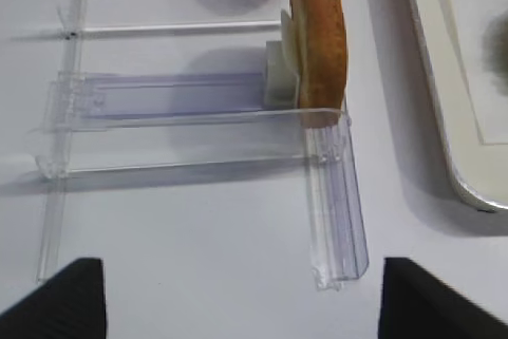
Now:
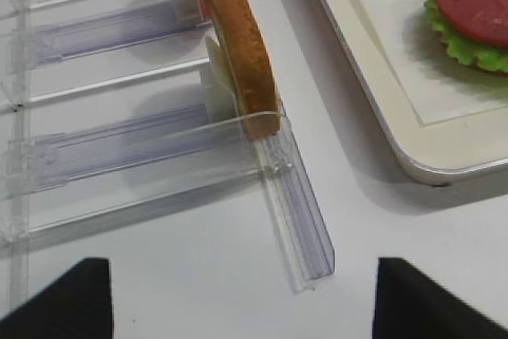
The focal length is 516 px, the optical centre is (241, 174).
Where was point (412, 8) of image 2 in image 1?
[500, 10]
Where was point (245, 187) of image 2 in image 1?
[288, 170]
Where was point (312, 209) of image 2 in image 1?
[351, 209]
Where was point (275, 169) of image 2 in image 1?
[322, 159]
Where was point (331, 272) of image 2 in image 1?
[358, 277]
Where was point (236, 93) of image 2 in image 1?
[301, 77]
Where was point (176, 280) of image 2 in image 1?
[206, 252]
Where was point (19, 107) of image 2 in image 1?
[72, 35]
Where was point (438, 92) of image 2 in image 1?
[506, 110]
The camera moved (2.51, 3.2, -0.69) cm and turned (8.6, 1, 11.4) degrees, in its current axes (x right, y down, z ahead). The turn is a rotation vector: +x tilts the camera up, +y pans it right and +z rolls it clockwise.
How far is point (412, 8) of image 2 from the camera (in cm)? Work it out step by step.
In image 1: (500, 10)
Lens distortion: small
With the camera's turn undone = (500, 10) rotated by (-8.6, -1, -11.4) degrees = (450, 48)
Disparity in y = 48 - 8 = 40 px
Pixels from centre = 48 - 174 = -126 px
Depth = (focal length * move down - pixels from centre * move ahead) / disparity = (516 * 3.2 - (-126) * (-0.69)) / 40 = (1651.2 - 86.94) / 40 = 1564.26 / 40 = 39.1 cm
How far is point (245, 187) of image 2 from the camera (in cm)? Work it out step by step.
In image 1: (288, 170)
Lens distortion: small
With the camera's turn undone = (288, 170) rotated by (-8.6, -1, -11.4) degrees = (285, 239)
Disparity in y = 239 - 187 = 52 px
Pixels from centre = 239 - 174 = 65 px
Depth = (focal length * move down - pixels from centre * move ahead) / disparity = (516 * 3.2 - 65 * (-0.69)) / 52 = (1651.2 - (-44.85)) / 52 = 1696.05 / 52 = 32.6 cm
